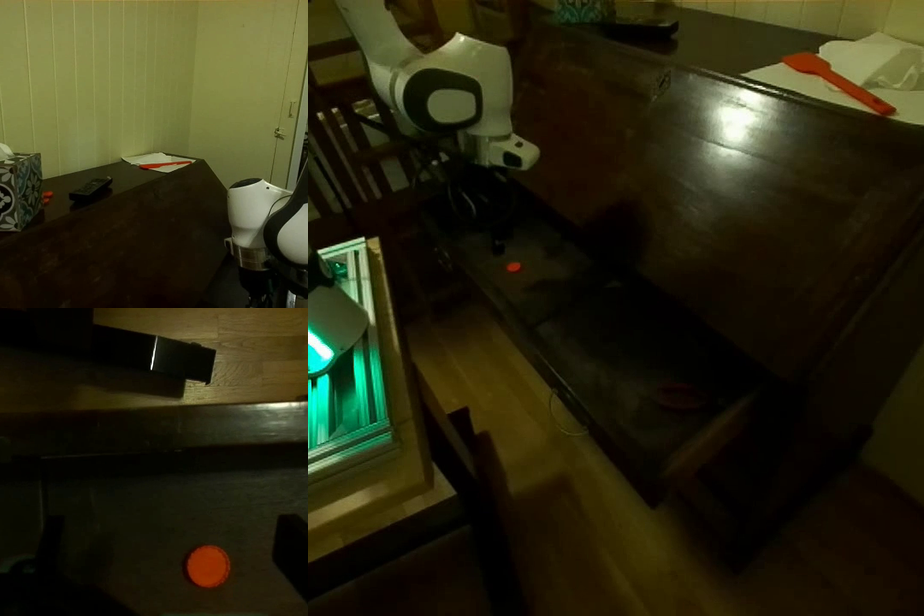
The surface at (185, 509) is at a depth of 302 millimeters.
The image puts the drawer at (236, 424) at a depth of 208 millimeters.
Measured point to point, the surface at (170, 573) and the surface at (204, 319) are 720 millimeters apart.
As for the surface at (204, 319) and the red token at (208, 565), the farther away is the surface at (204, 319).
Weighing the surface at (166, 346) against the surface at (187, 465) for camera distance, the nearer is the surface at (187, 465).
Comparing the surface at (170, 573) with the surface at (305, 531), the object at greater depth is the surface at (170, 573).
